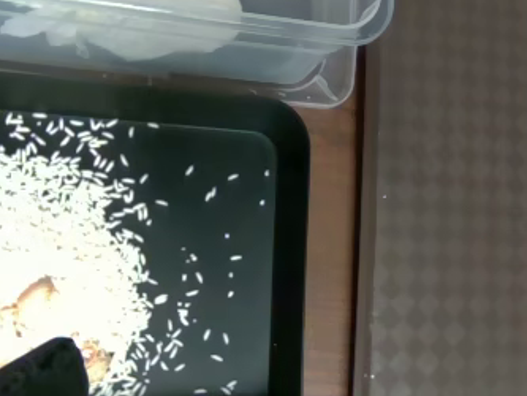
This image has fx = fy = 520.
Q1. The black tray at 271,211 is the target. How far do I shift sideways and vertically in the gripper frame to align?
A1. left by 2.1cm; down by 7.9cm

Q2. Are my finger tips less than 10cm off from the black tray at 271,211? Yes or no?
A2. no

